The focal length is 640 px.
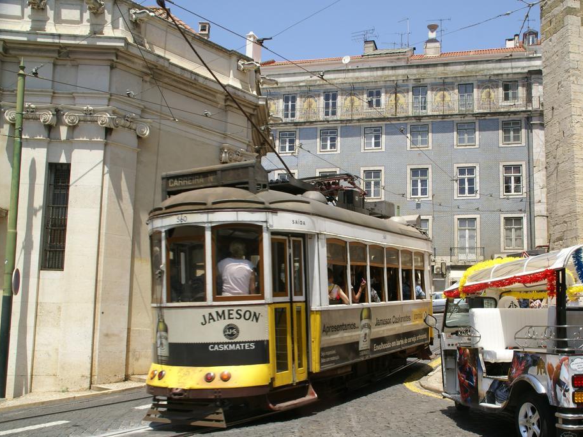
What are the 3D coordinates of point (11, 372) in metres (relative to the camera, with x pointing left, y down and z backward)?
(5.60, 3.08, -12.71)

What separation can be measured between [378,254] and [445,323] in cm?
182

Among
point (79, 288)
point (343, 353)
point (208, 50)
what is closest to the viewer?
point (343, 353)

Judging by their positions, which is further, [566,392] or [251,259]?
[251,259]

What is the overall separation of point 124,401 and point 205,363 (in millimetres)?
3559

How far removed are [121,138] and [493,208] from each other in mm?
28563

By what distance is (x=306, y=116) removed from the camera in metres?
40.5

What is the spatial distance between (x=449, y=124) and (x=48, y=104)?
29465 millimetres

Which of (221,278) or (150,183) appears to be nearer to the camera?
(221,278)

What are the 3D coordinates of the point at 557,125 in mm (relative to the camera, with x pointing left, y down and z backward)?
(-7458, -2618, -17994)

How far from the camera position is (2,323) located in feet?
39.0

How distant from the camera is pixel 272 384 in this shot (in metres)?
8.19

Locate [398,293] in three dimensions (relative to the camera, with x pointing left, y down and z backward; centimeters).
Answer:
(-202, 143, -1212)

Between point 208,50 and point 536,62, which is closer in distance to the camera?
point 208,50

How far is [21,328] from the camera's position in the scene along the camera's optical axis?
12906 millimetres

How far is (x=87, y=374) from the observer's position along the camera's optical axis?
12867 millimetres

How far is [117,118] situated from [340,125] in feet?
90.3

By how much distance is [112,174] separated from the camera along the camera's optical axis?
45.1 feet

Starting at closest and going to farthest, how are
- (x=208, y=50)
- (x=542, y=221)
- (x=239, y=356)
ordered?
(x=239, y=356), (x=208, y=50), (x=542, y=221)

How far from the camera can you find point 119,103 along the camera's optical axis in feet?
45.8

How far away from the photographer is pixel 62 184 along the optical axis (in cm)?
1370

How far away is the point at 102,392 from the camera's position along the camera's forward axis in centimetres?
1215

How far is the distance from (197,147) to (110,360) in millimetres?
5778
